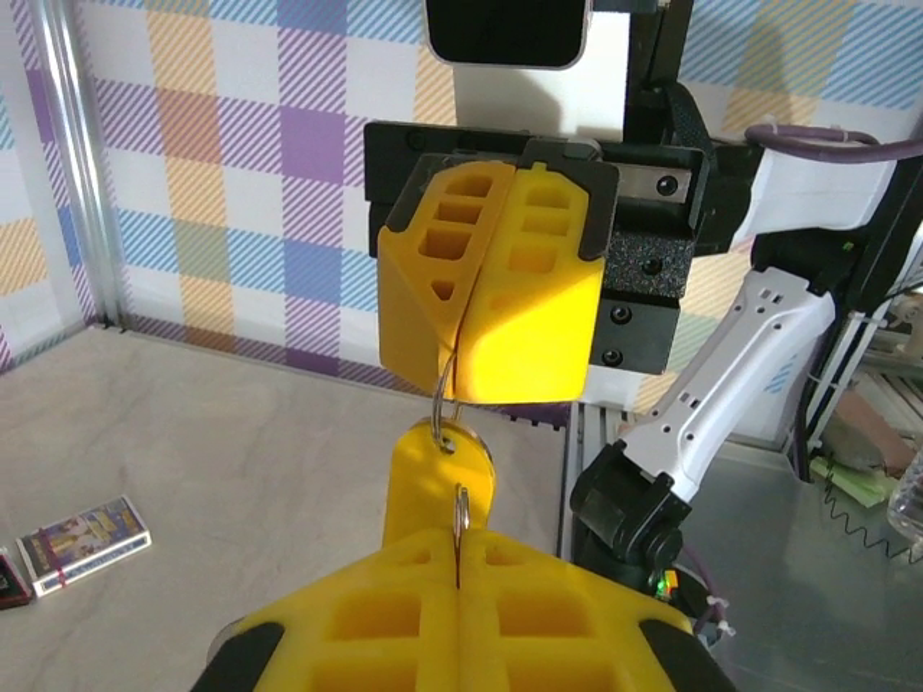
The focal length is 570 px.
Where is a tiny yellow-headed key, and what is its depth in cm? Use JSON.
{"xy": [427, 469], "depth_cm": 10.4}
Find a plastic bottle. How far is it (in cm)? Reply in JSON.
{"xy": [904, 508], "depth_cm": 63.8}
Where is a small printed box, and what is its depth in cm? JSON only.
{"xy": [65, 551], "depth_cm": 47.9}
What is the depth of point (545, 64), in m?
0.147
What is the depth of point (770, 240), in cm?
44.1
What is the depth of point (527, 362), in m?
0.113
